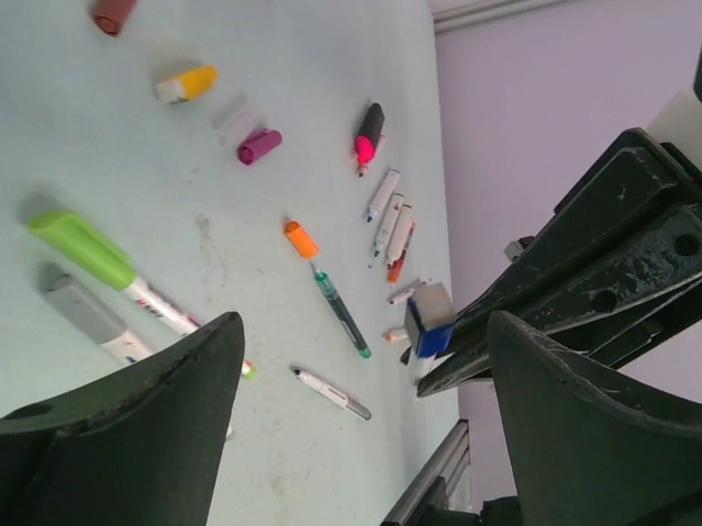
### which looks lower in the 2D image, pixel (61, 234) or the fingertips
The fingertips

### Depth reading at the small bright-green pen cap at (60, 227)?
About 17.0 cm

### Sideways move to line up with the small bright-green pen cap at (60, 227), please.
11.1 cm to the left

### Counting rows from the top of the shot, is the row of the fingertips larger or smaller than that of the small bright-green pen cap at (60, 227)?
Larger

